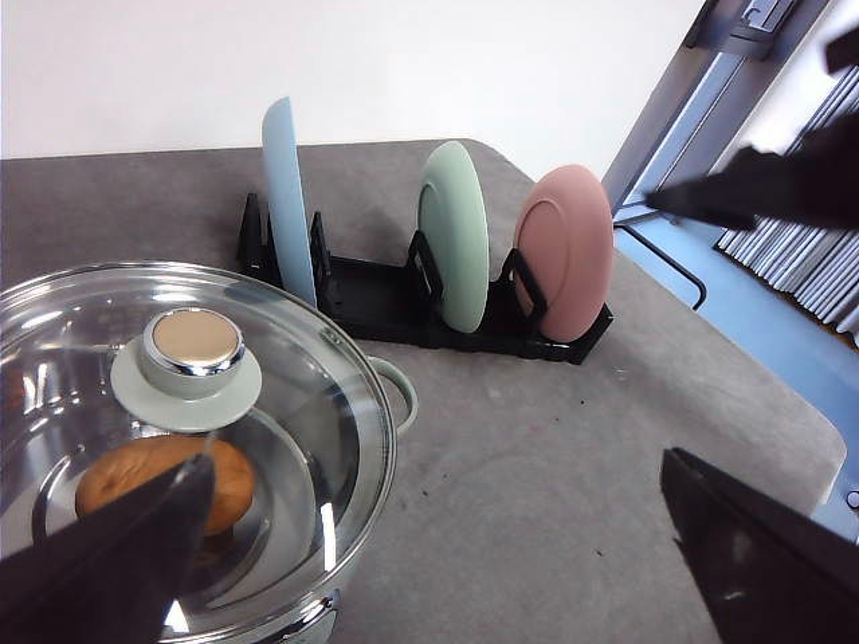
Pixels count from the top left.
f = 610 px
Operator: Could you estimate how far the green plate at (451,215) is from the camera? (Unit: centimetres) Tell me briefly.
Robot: 56.4cm, roughly.
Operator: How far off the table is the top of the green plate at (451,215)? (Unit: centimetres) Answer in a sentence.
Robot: Its top is 19.2cm up.
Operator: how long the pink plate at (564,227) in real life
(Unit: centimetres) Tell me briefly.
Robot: Approximately 19.2cm.
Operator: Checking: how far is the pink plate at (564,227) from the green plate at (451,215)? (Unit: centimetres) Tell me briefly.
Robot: Best guess: 13.8cm.
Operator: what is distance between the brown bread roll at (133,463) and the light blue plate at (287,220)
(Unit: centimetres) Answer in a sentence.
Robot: The distance is about 22.8cm.
